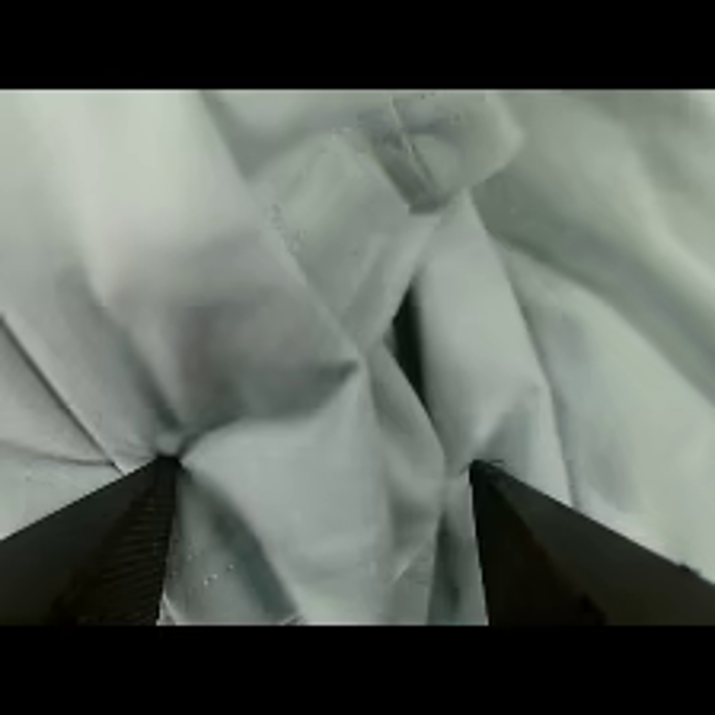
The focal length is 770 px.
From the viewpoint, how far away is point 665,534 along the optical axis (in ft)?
0.601

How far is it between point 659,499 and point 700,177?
74 millimetres

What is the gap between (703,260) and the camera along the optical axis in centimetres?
16.3

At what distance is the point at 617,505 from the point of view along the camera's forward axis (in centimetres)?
18.0

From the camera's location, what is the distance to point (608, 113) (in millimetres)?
157

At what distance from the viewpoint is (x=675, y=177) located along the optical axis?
0.525 ft

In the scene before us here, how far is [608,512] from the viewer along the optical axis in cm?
17.9

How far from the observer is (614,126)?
0.157 metres

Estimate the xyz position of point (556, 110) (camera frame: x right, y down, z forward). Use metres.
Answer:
(0.045, -0.053, 0.155)

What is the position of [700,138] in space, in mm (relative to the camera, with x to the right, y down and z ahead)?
(76, -47, 157)

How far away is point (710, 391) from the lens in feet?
0.566

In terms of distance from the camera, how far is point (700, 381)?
172 millimetres

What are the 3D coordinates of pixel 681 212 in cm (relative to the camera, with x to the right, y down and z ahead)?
(7.4, -3.3, 16.2)
